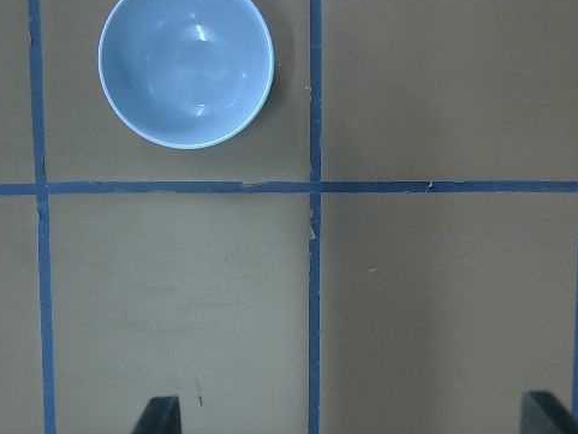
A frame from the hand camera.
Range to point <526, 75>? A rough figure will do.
The depth is 47 cm.
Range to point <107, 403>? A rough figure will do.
The depth is 51 cm.
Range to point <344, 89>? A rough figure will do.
The depth is 48 cm.
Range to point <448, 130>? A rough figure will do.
The depth is 48 cm.
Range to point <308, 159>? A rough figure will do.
The depth is 49 cm.
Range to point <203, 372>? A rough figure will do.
The depth is 51 cm.
